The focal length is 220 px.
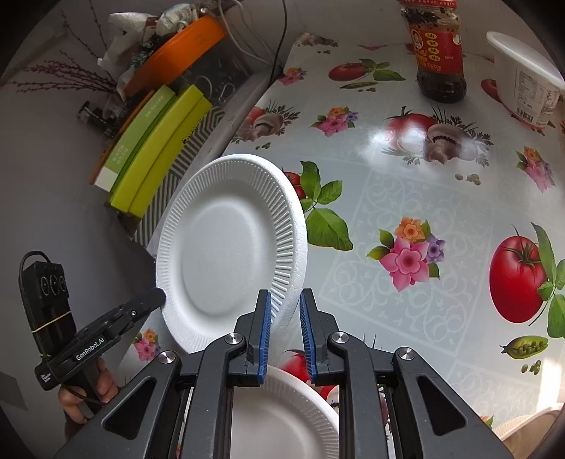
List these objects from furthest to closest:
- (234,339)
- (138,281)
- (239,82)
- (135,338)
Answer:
(138,281)
(239,82)
(135,338)
(234,339)

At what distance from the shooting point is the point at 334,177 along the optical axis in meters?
0.202

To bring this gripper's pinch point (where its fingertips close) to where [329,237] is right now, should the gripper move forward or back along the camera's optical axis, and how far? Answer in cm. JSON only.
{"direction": "forward", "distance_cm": 5.4}

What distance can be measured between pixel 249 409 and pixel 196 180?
218 mm

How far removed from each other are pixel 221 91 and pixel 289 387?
54.3cm

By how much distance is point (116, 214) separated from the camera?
0.791 meters

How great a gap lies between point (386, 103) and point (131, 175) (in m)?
0.406

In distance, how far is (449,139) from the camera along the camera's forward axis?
0.490 ft

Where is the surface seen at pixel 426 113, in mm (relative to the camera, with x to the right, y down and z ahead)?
(158, -140, 170)

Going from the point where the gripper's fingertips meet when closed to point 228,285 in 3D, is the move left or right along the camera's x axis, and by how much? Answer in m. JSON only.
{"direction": "left", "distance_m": 0.041}

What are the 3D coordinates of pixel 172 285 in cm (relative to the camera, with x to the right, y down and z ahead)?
(-10.6, 4.3, 18.8)

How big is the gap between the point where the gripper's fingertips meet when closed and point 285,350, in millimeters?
67

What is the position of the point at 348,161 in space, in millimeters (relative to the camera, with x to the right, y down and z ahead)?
(66, -79, 200)

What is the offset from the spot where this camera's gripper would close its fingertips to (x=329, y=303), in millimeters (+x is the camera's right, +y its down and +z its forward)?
(36, 13, 35)

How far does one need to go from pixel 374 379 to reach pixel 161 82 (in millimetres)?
519

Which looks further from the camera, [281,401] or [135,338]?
[135,338]

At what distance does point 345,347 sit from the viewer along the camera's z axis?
71 millimetres

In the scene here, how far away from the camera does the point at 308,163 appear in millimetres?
225

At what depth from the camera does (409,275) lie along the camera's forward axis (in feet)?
0.457

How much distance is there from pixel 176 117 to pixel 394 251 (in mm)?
414

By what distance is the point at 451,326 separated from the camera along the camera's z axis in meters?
0.110

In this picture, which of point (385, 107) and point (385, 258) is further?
point (385, 107)

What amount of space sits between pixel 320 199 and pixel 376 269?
0.085 m

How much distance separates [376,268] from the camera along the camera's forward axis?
0.506 ft

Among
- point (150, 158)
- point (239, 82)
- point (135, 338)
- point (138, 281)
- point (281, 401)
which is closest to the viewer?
point (281, 401)

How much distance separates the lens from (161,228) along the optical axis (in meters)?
0.360

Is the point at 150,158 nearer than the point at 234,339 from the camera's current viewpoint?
No
